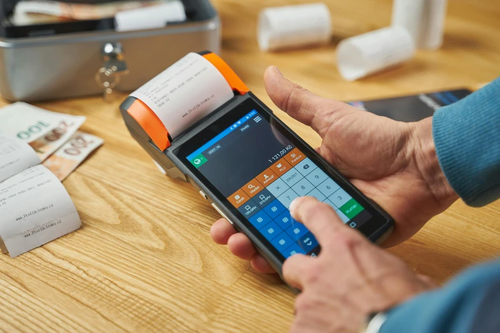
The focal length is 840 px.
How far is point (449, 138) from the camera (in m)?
0.556
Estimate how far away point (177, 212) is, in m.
0.598
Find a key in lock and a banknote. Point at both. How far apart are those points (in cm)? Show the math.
Key in lock: pixel (111, 69), depth: about 67.2 cm
Banknote: pixel (72, 154), depth: about 64.0 cm
Offset in the image plane: about 7.3 cm
Depth offset = 67.2 - 64.0 = 3.2 cm
Distance = sqrt(offset in the image plane^2 + depth offset^2) = sqrt(7.3^2 + 3.2^2) = 8.0 cm
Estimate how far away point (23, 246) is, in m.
0.562
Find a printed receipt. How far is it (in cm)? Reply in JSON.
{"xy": [185, 92], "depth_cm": 57.7}
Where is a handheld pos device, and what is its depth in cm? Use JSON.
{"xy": [241, 157], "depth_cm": 56.6}
